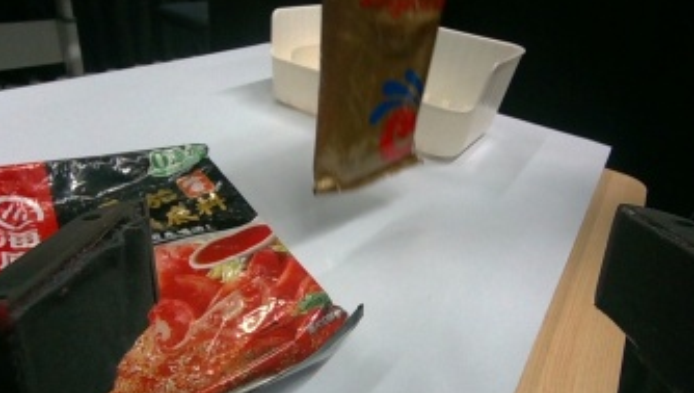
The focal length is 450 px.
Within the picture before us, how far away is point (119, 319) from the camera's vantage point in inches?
2.80

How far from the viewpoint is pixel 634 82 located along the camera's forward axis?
2.196ft

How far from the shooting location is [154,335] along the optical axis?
0.585ft

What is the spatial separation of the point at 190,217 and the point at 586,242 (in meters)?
0.31

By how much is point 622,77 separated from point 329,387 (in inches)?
26.96

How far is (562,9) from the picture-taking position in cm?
69.9

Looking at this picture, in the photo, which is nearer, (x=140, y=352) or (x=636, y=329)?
(x=636, y=329)

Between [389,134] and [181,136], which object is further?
[181,136]

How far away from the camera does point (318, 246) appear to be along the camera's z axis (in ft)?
0.94

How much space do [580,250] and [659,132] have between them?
43.9 cm

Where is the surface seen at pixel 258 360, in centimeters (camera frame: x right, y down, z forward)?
(-3.3, 6.2, 16.8)

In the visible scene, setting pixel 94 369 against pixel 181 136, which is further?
pixel 181 136

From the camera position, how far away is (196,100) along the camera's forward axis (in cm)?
46.8

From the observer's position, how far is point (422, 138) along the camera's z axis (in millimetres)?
410

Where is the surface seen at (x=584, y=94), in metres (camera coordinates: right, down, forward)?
(0.371, -0.159, 0.713)

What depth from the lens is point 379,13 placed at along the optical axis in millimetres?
227

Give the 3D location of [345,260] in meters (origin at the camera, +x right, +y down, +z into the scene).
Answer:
(-0.001, 0.040, 0.276)

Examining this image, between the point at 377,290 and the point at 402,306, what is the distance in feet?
0.06

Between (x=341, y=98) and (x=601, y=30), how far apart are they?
1.989 feet

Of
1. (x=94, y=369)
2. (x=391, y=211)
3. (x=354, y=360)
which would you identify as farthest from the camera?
(x=391, y=211)

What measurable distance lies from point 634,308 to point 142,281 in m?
0.09

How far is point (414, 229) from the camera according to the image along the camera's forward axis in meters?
0.32

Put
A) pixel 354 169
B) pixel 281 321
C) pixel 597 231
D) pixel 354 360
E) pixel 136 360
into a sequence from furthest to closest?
pixel 597 231 → pixel 354 169 → pixel 354 360 → pixel 281 321 → pixel 136 360
